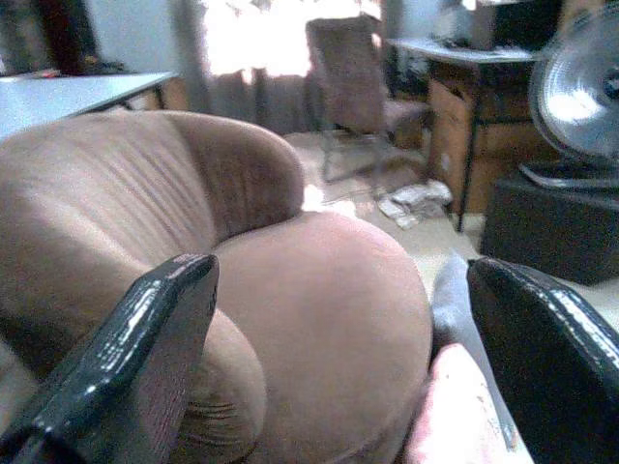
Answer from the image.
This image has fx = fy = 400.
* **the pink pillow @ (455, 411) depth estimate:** 0.546 m
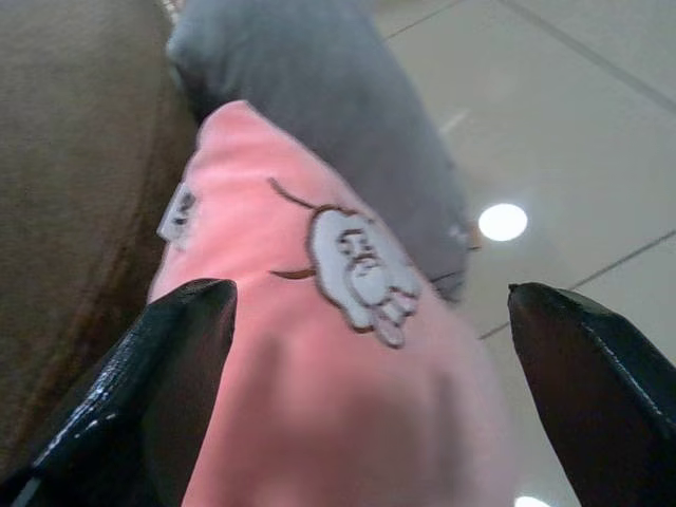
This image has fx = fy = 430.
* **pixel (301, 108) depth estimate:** 0.262 m
